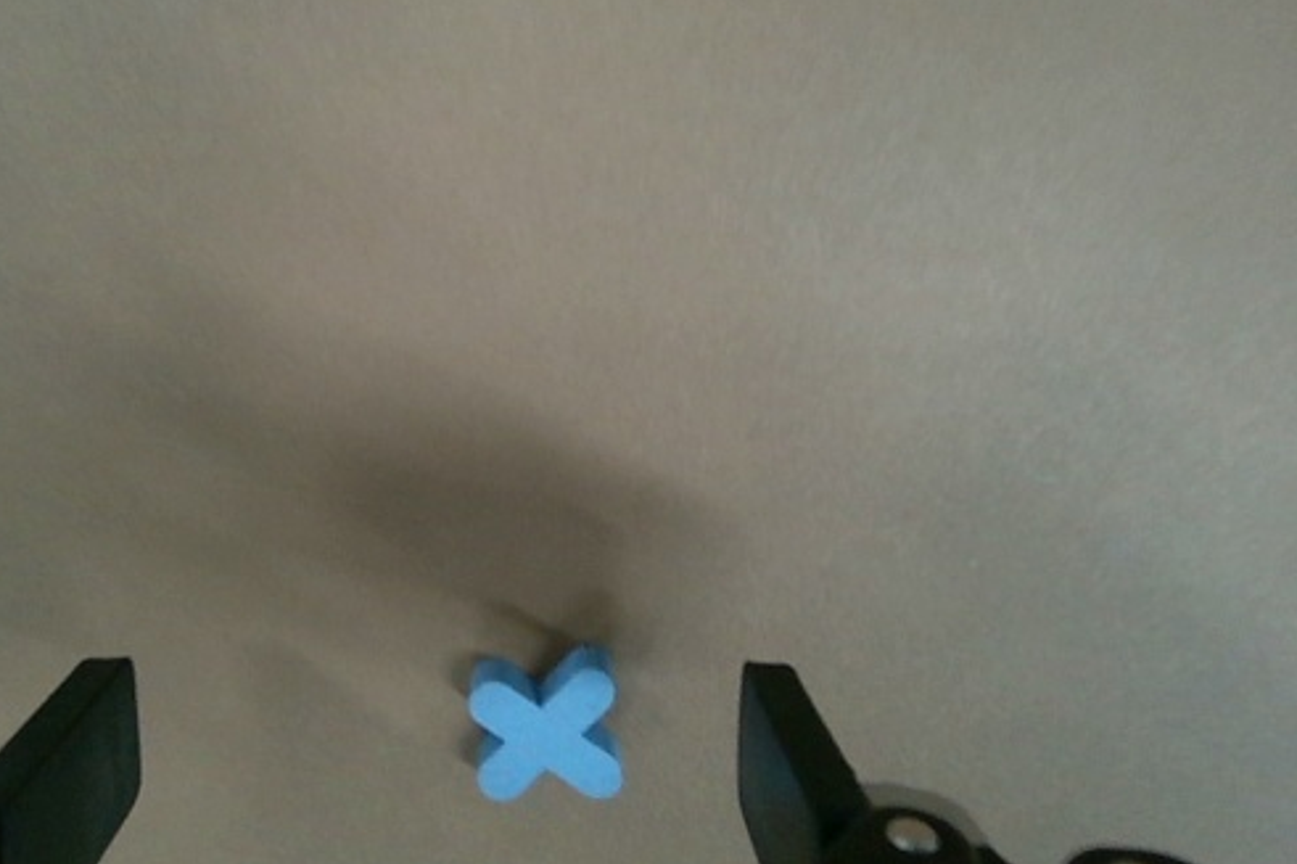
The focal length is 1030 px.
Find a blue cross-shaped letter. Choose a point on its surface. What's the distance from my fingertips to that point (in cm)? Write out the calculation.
Where the fingertips would meet: pixel (438, 720), depth ≈ 16.4 cm
Blue cross-shaped letter: pixel (545, 727), depth ≈ 16.8 cm
Forward = object depth − fingertip depth = 16.8 − 16.4 = 0.4 cm
Right of the fingertips ≈ 1.7 cm
Down from the fingertips ≈ 0.3 cm
Straight-line distance = √(forward² + right² + down²) = √(0.4² + 1.7² + 0.3²) = 1.8 cm
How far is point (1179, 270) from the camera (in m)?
0.160
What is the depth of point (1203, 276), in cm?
16.0
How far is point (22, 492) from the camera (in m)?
0.169
